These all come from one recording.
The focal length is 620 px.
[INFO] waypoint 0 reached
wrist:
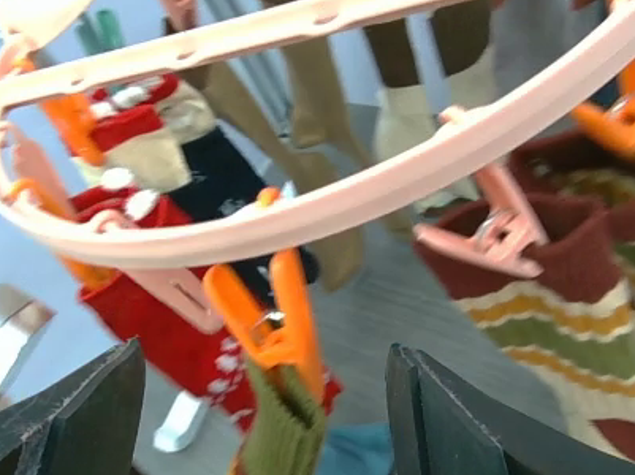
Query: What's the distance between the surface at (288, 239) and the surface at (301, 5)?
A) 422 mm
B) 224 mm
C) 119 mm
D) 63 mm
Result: C) 119 mm
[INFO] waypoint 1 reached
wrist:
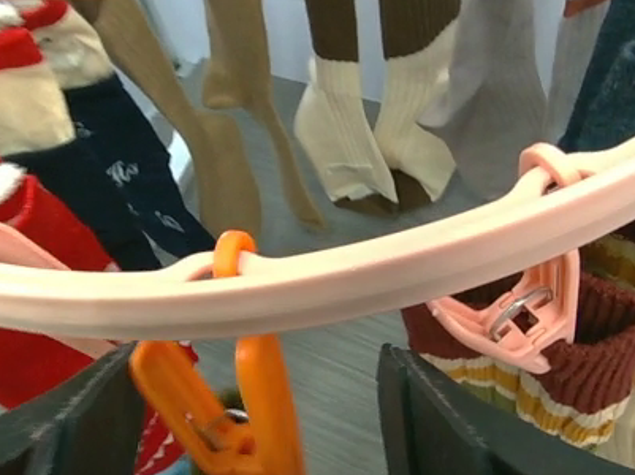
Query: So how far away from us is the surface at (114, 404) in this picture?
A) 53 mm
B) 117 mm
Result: B) 117 mm
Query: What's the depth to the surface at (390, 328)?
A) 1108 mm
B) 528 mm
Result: B) 528 mm
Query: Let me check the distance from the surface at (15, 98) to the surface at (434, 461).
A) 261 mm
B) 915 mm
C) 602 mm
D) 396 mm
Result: A) 261 mm
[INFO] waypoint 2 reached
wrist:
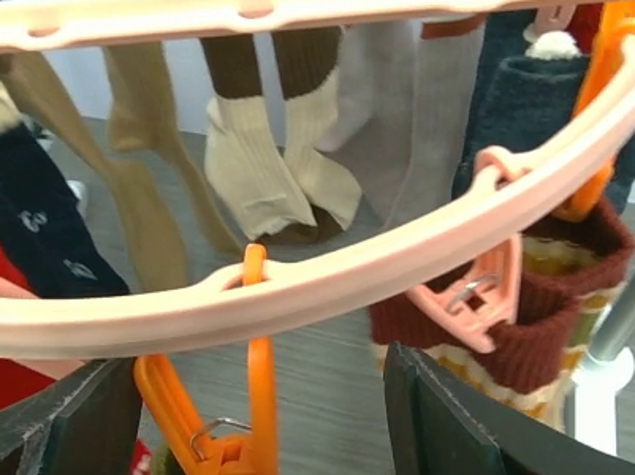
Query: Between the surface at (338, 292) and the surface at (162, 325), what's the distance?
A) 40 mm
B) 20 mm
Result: A) 40 mm
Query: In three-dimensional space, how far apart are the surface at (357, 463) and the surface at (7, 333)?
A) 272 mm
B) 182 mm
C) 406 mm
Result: C) 406 mm
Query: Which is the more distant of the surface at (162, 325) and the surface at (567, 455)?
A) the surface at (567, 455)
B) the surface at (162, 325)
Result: B) the surface at (162, 325)
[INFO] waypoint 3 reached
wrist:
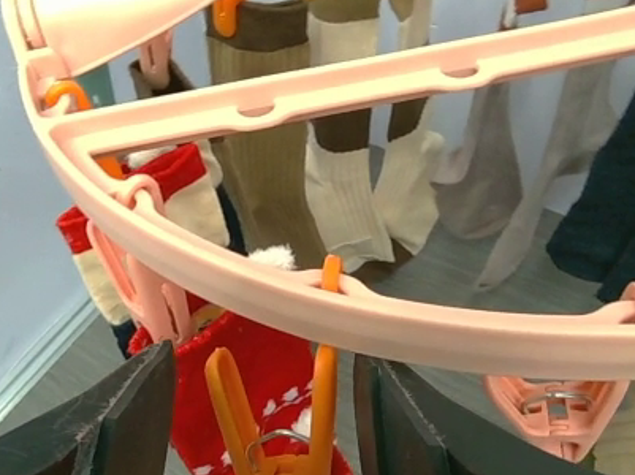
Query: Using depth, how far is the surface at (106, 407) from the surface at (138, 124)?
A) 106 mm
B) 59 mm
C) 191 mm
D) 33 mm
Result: A) 106 mm
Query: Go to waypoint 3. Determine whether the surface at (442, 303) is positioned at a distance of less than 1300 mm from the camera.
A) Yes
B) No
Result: A) Yes
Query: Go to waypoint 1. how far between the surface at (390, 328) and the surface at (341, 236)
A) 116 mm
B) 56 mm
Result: A) 116 mm
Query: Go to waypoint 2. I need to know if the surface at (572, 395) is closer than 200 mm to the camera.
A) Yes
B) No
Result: B) No
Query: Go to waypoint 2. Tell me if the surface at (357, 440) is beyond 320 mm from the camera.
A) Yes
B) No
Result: A) Yes
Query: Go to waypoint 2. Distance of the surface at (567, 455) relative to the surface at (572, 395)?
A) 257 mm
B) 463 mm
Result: B) 463 mm
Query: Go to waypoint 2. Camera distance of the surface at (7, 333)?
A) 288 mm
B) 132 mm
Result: B) 132 mm
